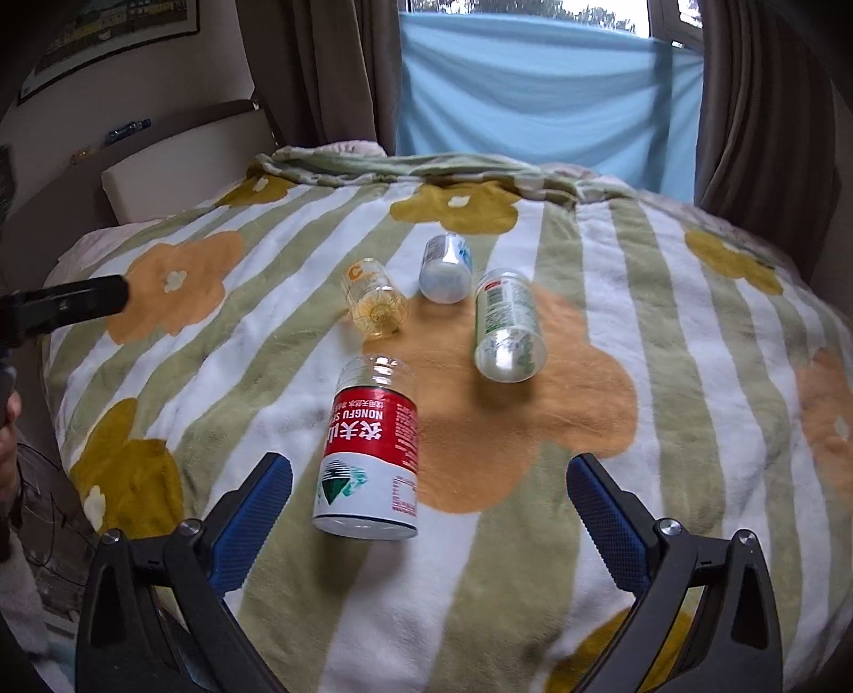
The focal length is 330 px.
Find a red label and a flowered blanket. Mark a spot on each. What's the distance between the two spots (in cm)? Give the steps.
Red label: at (374, 422), depth ≈ 19.8 cm
Flowered blanket: at (697, 367), depth ≈ 27.9 cm
Gap in the image plane ≈ 34.1 cm
Depth gap = 27.9 − 19.8 = 8.1 cm
Straight-line distance = √(gap in the image plane² + depth gap²) = √(34.1² + 8.1²) = 35.0 cm
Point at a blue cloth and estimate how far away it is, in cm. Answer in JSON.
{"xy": [581, 121], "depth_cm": 77.1}
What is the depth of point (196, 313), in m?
0.40
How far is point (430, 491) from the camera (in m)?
0.23
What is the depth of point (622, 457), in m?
0.22
